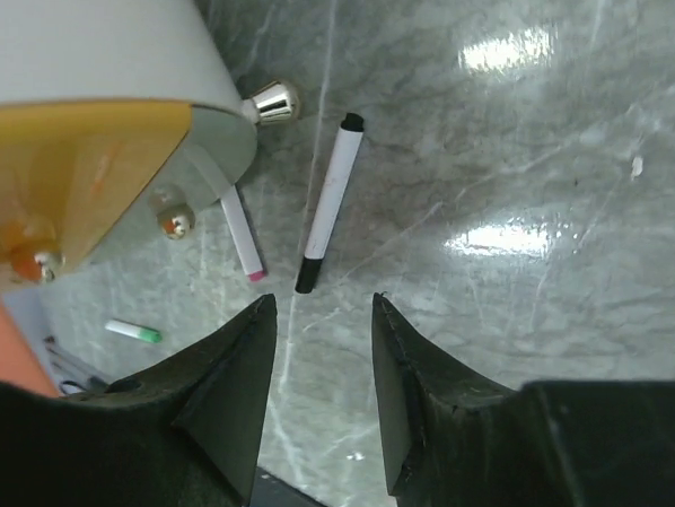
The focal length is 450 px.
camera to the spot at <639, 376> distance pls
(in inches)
7.4 inches.
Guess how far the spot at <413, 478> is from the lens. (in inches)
2.5 inches.
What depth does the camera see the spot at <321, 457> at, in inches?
14.2 inches.
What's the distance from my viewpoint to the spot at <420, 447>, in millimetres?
57 millimetres.
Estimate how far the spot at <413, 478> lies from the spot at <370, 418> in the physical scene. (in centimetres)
25.7 centimetres.
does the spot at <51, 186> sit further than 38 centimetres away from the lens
No.
